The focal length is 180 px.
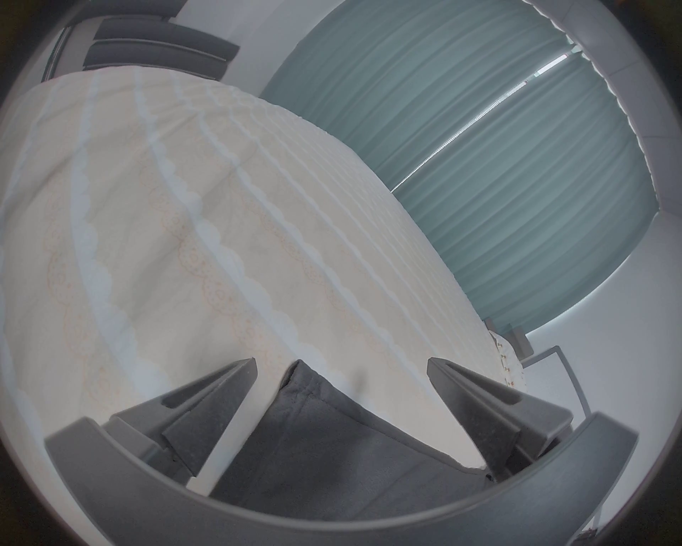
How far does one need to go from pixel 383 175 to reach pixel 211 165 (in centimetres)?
135.9

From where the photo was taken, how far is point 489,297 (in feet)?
4.144

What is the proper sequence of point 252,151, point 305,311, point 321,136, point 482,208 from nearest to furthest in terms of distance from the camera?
point 305,311 → point 252,151 → point 321,136 → point 482,208

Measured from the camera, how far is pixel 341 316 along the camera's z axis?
160mm

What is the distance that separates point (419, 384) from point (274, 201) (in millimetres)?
262

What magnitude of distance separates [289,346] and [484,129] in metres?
1.589

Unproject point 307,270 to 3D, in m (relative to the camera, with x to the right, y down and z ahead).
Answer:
(-0.029, -0.003, 0.163)

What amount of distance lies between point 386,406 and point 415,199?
1376 millimetres

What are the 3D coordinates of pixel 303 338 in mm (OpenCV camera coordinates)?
(-26, 45, 122)

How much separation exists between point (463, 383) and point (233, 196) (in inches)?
8.06

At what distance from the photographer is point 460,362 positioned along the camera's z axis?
1.044 feet

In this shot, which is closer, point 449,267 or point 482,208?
point 482,208

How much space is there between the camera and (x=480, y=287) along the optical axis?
126.4 centimetres

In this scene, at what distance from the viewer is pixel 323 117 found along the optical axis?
4.097 feet

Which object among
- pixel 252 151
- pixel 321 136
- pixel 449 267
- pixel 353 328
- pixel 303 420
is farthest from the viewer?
pixel 449 267

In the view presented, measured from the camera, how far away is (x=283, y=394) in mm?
87

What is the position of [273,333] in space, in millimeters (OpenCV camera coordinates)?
(-42, 38, 109)

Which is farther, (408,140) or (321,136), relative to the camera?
(408,140)

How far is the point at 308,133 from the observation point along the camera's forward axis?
468 millimetres

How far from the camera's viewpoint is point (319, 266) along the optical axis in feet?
0.580

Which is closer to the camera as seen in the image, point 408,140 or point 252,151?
point 252,151

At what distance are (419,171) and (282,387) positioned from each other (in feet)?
4.726

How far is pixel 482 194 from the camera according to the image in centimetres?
102.0
